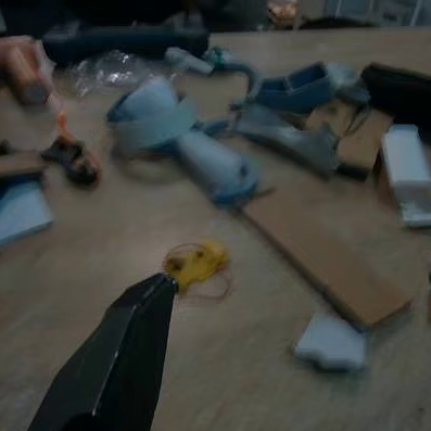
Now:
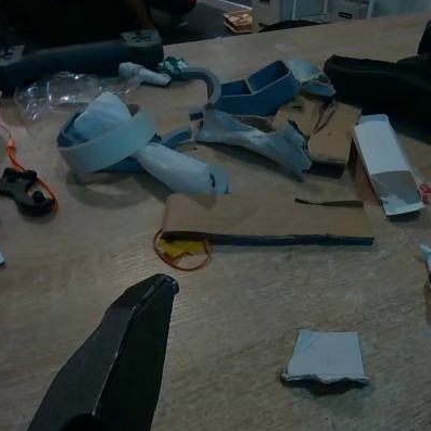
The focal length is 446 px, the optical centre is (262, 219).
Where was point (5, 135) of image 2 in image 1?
[58, 105]
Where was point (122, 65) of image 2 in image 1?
[169, 50]
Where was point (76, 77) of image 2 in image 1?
[126, 57]
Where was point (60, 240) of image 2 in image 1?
[102, 208]
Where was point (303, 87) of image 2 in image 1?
[339, 89]
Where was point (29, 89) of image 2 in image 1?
[82, 63]
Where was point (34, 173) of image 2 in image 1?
[82, 143]
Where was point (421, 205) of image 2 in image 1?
out of view
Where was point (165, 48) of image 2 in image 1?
[211, 37]
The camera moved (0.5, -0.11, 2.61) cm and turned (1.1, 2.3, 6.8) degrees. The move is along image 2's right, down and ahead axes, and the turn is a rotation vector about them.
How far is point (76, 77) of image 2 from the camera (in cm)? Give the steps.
Same point in image 1: (126, 57)
Lens distortion: small
Corrected for the turn = (126, 57) rotated by (-1.1, -2.3, -6.8) degrees = (89, 83)
Disparity in x = 89 − 76 = 13 px
Pixels from centre = 89 − 262 = -173 px
Depth = (focal length × move right − pixels from centre × move ahead) ÷ disparity = (446 × 0.5 − (-173) × 2.61) ÷ 13 = (223 − (-451.53)) ÷ 13 = 674.53 ÷ 13 = 51.9 cm
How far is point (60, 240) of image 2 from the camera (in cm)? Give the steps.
Same point in image 1: (102, 208)
Lens distortion: small
Corrected for the turn = (102, 208) rotated by (-1.1, -2.3, -6.8) degrees = (82, 237)
Disparity in x = 82 − 60 = 22 px
Pixels from centre = 82 − 262 = -180 px
Depth = (focal length × move right − pixels from centre × move ahead) ÷ disparity = (446 × 0.5 − (-180) × 2.61) ÷ 22 = (223 − (-469.8)) ÷ 22 = 692.8 ÷ 22 = 31.5 cm
